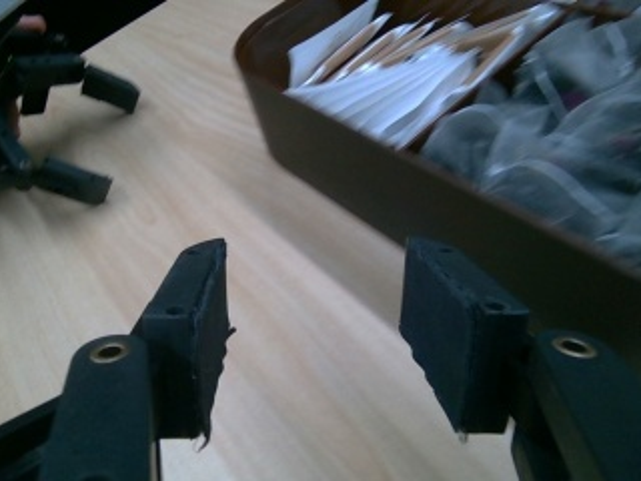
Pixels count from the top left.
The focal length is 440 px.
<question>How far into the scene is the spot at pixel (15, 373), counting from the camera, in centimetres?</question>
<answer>20.6 centimetres</answer>
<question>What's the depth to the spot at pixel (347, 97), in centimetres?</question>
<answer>19.9 centimetres</answer>
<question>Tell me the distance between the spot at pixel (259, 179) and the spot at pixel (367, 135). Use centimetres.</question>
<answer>10.1 centimetres</answer>
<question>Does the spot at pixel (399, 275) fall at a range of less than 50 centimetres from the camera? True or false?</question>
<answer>true</answer>
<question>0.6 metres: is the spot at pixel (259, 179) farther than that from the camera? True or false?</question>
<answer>false</answer>
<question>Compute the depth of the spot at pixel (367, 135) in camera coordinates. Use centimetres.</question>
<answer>17.2 centimetres</answer>
